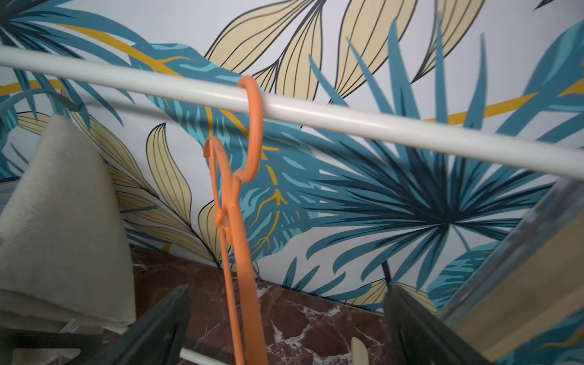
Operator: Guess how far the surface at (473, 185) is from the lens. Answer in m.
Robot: 0.317 meters
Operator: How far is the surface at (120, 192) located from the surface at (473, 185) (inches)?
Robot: 27.3 inches
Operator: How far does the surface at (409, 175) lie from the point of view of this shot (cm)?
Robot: 33.1 centimeters
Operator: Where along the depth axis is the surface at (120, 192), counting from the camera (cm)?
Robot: 47.7 centimeters
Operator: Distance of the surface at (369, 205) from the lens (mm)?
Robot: 371 millimeters
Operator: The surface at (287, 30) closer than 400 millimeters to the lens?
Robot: yes
